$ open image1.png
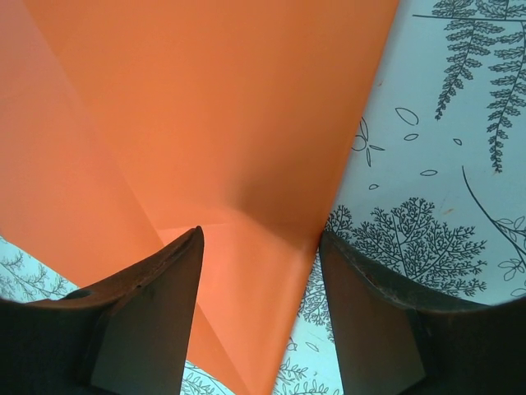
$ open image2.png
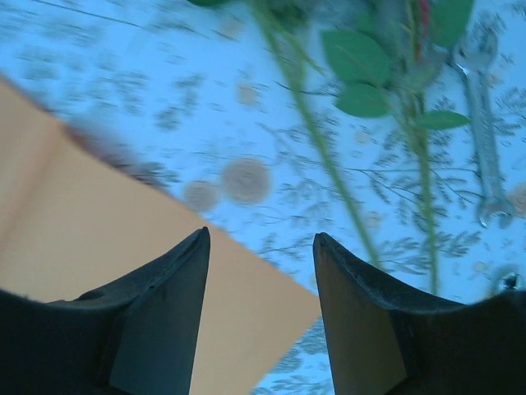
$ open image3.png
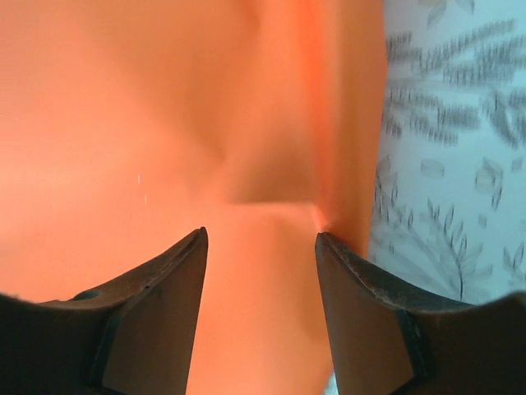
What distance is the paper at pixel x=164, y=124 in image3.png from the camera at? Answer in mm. 161 mm
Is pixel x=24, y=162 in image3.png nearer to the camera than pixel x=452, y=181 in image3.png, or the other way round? Pixel x=452, y=181 in image3.png
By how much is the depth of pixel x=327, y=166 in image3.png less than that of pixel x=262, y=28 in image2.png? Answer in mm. 92 mm
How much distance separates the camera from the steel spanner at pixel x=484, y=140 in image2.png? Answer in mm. 240 mm
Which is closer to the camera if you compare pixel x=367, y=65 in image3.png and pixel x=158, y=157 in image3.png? Pixel x=367, y=65 in image3.png
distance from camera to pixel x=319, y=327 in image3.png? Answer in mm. 166 mm
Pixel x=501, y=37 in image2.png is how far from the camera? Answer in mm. 224 mm
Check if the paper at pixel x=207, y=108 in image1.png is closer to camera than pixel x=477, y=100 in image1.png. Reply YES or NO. NO
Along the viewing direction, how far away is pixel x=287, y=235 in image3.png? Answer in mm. 159 mm
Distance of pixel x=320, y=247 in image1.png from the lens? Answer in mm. 150 mm
